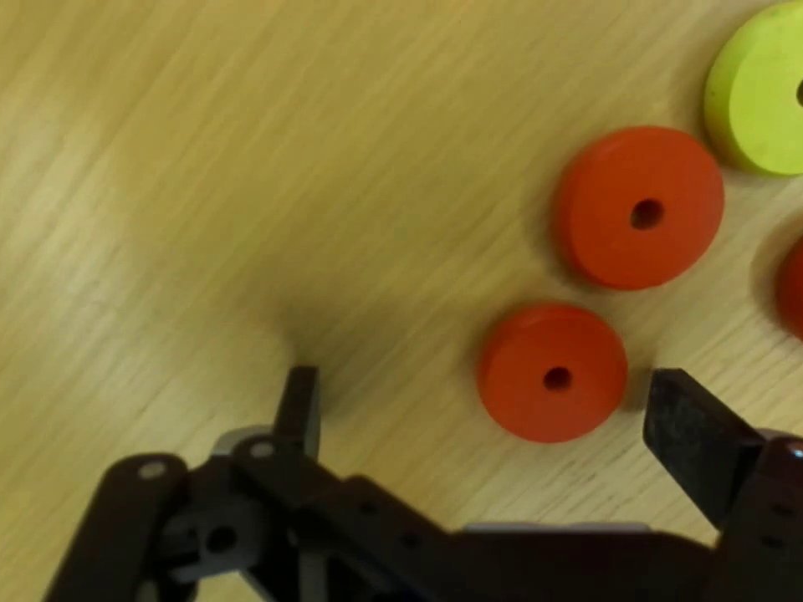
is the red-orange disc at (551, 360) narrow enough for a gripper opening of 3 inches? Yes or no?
yes
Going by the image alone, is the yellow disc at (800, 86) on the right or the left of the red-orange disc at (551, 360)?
right
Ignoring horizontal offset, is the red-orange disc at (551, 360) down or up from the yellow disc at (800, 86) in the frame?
down
